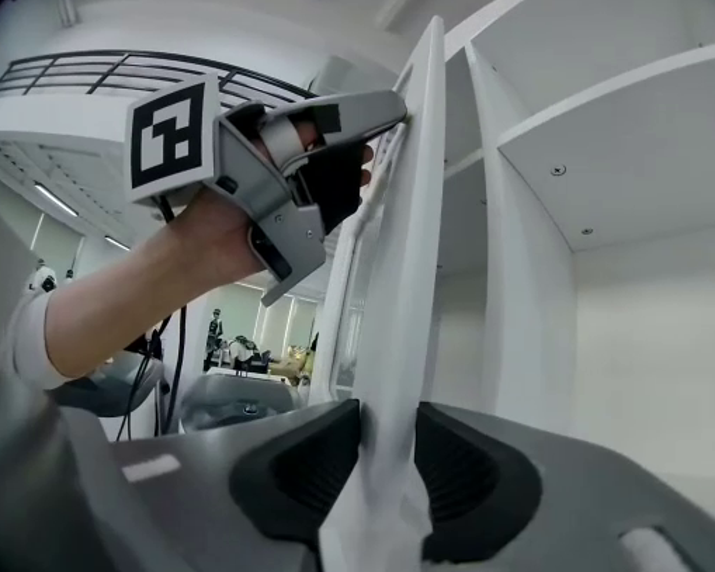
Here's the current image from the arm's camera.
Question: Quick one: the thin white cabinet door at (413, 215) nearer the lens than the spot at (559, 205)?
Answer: yes

